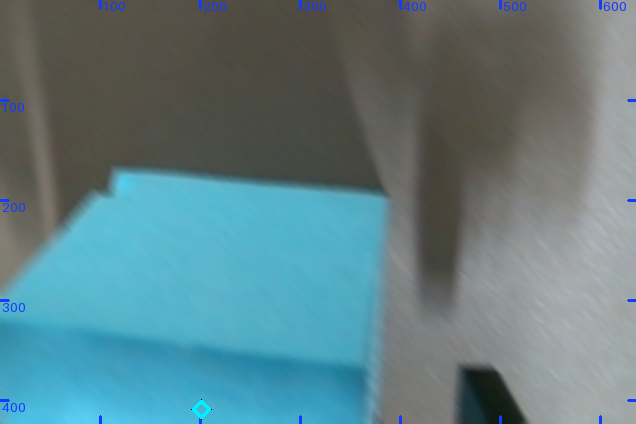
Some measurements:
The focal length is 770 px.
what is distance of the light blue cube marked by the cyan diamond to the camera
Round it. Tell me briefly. Roughly 0.12 m from the viewpoint.
